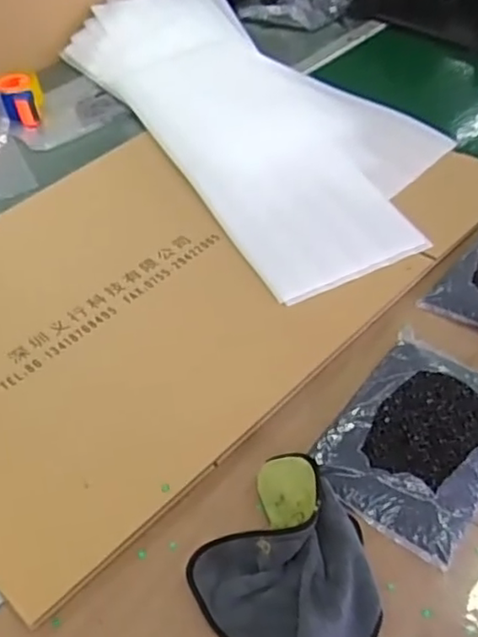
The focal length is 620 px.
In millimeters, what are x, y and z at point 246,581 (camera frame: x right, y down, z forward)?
(9, 298, 667)

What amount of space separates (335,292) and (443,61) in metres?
0.80

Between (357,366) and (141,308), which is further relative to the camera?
(141,308)

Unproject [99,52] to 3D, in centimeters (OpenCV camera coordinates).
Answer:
(-31.2, -58.0, 152.8)

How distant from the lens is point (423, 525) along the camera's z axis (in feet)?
2.28

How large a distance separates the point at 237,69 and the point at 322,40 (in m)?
0.36

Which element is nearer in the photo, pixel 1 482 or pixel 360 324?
pixel 1 482

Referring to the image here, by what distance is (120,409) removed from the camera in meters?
0.86

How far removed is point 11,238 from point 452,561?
900mm

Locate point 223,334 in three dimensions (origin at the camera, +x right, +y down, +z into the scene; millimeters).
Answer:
(-22, 27, 945)

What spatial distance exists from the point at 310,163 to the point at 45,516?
0.75 meters

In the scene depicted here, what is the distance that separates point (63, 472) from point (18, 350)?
243 mm

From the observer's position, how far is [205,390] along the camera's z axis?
873 mm

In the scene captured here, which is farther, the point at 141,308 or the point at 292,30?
the point at 292,30

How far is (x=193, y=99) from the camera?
1323 millimetres

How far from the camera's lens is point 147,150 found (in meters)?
1.28

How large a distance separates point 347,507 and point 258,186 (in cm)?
66.4

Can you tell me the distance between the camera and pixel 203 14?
1461mm

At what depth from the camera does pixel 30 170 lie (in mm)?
1308

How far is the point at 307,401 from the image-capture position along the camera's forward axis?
33.25 inches

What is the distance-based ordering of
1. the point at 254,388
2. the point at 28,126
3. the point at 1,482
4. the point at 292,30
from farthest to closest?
the point at 292,30
the point at 28,126
the point at 254,388
the point at 1,482

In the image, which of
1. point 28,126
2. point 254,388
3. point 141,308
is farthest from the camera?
point 28,126

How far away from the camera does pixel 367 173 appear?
112.7 centimetres
